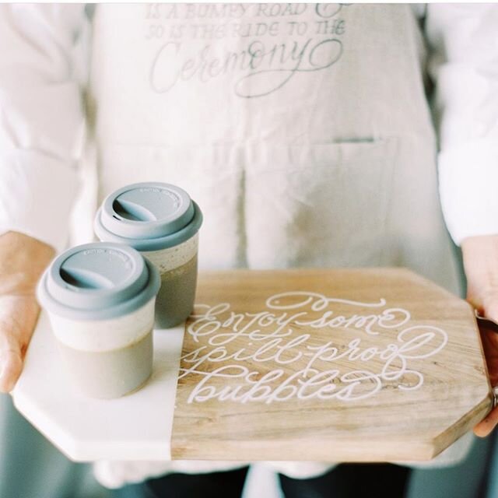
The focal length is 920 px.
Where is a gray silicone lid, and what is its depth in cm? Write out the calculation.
Pixel: (98, 282)
Edge pixels: (37, 289), (159, 275)
Apparent size = sqrt((159 - 37)^2 + (289 - 275)^2) = 123 px
Physical size ≈ 9.2 cm
Depth = focal length * physical size / apparent size = 920 * 9.2 / 123 = 68.8 cm
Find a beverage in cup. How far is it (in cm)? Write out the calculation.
Pixel: (103, 316)
Edge pixels: (92, 244), (115, 397)
Apparent size = sqrt((115 - 92)^2 + (397 - 244)^2) = 155 px
Physical size ≈ 11.7 cm
Depth = focal length * physical size / apparent size = 920 * 11.7 / 155 = 69.4 cm
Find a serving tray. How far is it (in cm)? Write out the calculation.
Pixel: (282, 373)
Edge pixels: (17, 405), (480, 350)
Apparent size = sqrt((480 - 17)^2 + (405 - 350)^2) = 466 px
Physical size ≈ 38.3 cm
Depth = focal length * physical size / apparent size = 920 * 38.3 / 466 = 75.6 cm
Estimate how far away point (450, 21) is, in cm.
92.6
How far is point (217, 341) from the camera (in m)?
0.801
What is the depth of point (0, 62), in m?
0.886
